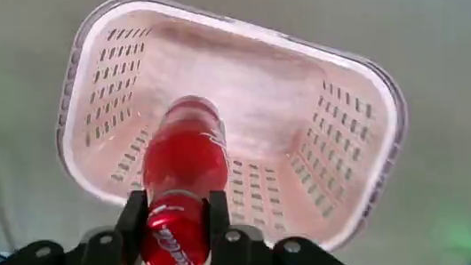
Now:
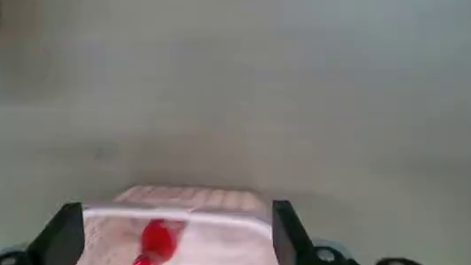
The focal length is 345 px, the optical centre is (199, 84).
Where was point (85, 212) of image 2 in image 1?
[147, 2]
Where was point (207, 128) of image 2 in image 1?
out of view
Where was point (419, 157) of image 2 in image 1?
out of view
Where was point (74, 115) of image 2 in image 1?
out of view
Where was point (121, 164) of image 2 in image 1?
out of view
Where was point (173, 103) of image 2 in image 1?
out of view
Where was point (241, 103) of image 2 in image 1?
out of view
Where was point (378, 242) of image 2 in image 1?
[430, 148]
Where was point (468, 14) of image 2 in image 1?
out of view
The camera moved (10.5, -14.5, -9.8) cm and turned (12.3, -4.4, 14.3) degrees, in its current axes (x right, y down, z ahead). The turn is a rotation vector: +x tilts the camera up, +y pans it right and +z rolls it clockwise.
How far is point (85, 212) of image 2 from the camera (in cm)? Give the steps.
Same point in image 1: (147, 2)
Lens distortion: small
Corrected for the turn = (147, 2) rotated by (-12.3, 4.4, -14.3) degrees = (166, 89)
Disparity in y = 89 − 212 = -123 px
Pixels from centre = 89 − 84 = 5 px
Depth = (focal length × move down − pixels from centre × move ahead) / disparity = (345 × (-14.5) − 5 × (-9.8)) / (-123) = (-5002.5 − (-49)) / (-123) = -4953.5 / (-123) = 40.3 cm
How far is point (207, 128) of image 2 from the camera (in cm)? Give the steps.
Same point in image 1: out of view, so can't triangulate
Estimated depth ≈ 54.5 cm
